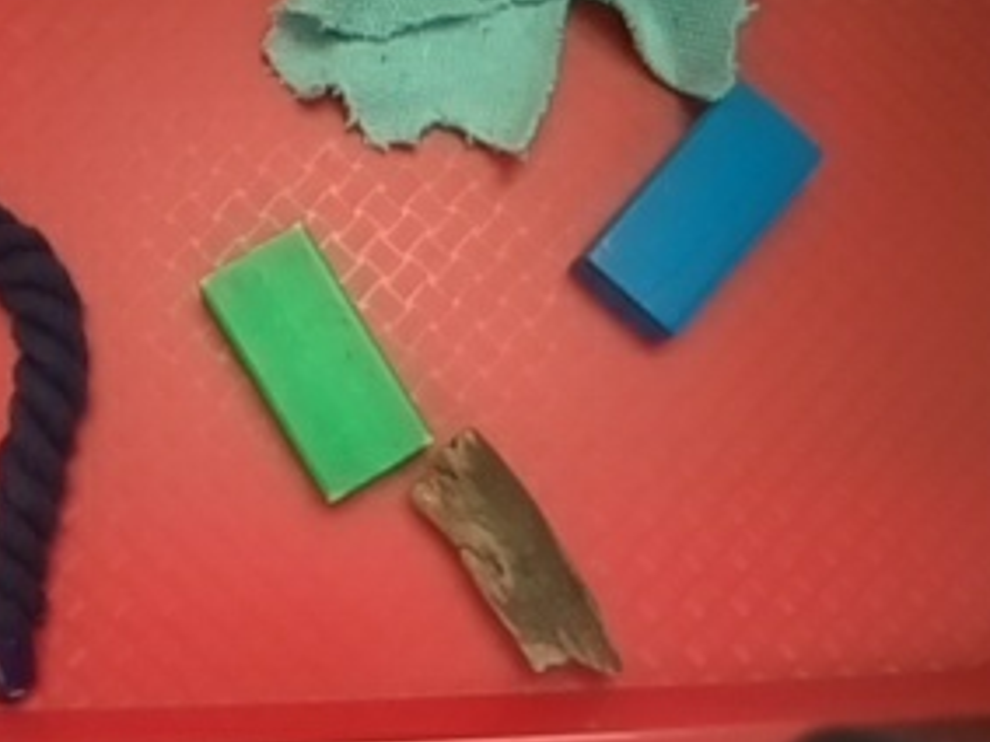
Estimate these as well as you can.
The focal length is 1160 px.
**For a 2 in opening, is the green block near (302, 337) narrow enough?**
Yep

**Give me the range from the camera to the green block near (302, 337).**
28.7 cm

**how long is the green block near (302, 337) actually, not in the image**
6.4 cm

